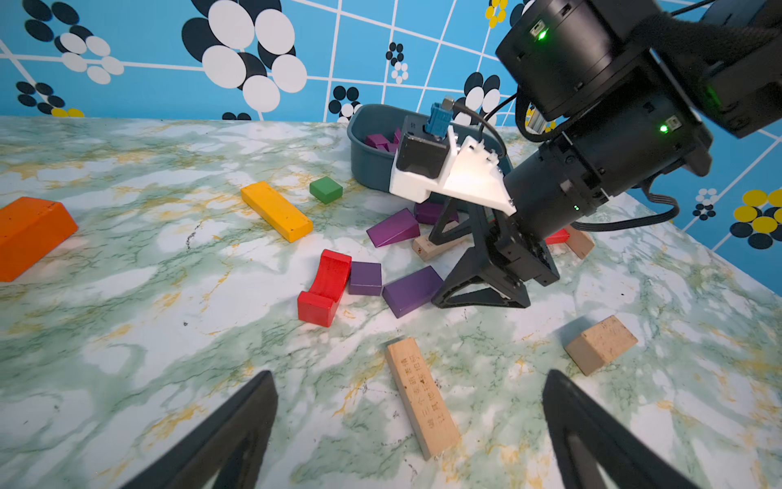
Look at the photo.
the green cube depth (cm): 35.3
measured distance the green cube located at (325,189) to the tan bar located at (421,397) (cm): 25.1
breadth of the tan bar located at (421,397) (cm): 2.8
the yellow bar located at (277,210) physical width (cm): 3.2
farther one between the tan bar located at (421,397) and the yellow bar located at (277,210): yellow bar
